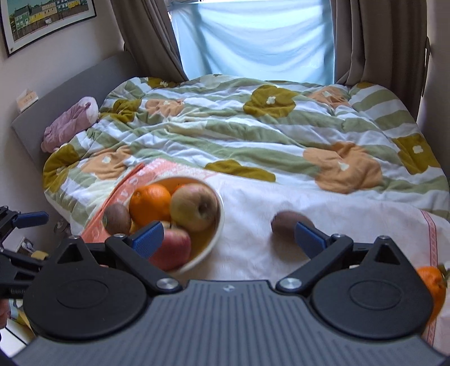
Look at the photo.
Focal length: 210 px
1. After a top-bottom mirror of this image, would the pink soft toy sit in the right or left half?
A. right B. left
B
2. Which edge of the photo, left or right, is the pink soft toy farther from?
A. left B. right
B
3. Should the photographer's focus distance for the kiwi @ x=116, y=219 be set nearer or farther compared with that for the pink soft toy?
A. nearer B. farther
A
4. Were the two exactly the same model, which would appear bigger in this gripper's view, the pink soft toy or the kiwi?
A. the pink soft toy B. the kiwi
B
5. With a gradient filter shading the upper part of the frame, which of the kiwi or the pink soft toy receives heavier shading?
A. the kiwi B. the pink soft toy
B
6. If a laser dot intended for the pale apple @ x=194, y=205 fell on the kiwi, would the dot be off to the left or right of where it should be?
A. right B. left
B
